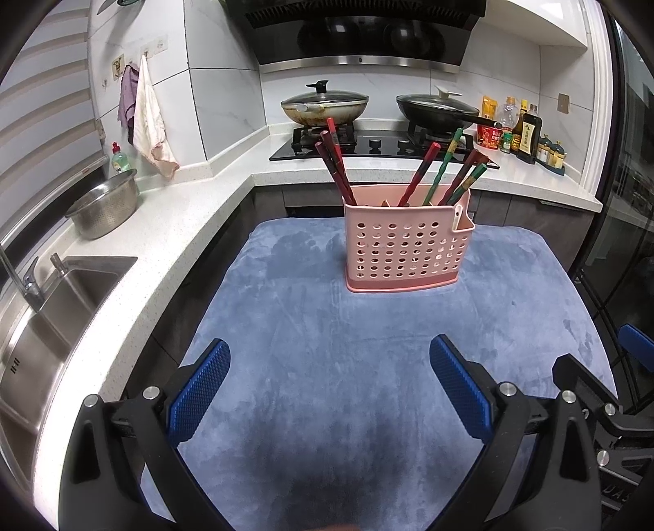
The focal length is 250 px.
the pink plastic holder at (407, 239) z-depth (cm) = 31.0
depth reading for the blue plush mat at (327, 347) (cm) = 31.0
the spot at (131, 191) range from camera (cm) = 53.5
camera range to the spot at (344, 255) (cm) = 44.5
